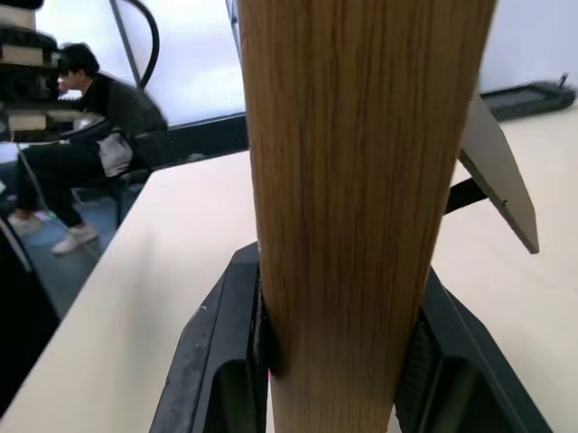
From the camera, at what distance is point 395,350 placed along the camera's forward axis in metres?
0.066

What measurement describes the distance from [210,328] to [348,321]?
0.079ft

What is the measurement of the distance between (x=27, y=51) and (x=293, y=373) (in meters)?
0.237

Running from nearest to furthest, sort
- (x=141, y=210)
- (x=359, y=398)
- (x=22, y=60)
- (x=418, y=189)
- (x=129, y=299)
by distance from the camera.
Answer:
(x=418, y=189)
(x=359, y=398)
(x=22, y=60)
(x=129, y=299)
(x=141, y=210)

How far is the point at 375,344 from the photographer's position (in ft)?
0.215

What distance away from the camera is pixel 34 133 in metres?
0.217

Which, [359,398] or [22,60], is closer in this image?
[359,398]

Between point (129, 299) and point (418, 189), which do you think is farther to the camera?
point (129, 299)

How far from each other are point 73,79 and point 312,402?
236 millimetres

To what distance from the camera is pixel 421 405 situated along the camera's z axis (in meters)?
0.063

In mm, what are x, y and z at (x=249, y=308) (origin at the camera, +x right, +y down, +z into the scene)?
(-6, 16, 63)

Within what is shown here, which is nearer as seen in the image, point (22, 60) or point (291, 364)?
point (291, 364)

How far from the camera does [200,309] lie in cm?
6.5

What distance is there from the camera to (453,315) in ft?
0.207

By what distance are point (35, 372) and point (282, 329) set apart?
292 mm

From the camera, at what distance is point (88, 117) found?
231mm

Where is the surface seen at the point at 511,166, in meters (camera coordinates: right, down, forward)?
(0.067, -0.015, 0.102)

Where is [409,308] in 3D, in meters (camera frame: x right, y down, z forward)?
(0.023, 0.016, 0.062)

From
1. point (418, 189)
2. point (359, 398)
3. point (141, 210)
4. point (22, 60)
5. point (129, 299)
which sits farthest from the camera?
point (141, 210)

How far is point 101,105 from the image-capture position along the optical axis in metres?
0.229

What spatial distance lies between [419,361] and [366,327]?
0.012m

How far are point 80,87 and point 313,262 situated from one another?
23.0 cm

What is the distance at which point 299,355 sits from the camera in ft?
0.222
